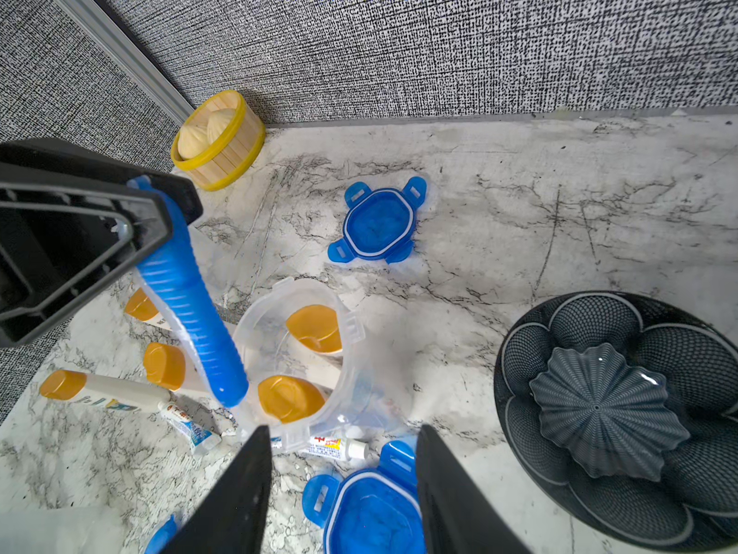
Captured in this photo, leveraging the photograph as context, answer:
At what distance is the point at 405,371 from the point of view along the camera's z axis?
0.925 ft

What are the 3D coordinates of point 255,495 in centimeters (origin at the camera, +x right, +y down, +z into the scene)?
(-2.9, 5.2, 7.8)

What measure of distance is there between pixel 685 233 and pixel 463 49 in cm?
24.9

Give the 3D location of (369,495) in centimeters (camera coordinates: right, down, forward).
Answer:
(-0.1, 16.0, 24.8)

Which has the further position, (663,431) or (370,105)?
(370,105)

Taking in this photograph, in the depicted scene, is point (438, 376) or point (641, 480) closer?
point (641, 480)

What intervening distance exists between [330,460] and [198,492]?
0.508ft

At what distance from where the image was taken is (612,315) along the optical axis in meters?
0.202

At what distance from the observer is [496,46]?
0.314 metres

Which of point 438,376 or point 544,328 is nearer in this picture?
point 544,328

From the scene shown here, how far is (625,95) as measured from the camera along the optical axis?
0.991 feet

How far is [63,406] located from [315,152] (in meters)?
0.546

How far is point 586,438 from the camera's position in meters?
0.208

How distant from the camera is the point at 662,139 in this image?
0.281 m

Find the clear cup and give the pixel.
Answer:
[350, 325]

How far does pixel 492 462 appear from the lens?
0.762ft

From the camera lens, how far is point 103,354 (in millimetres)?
470

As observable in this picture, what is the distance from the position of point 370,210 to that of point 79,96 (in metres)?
0.633
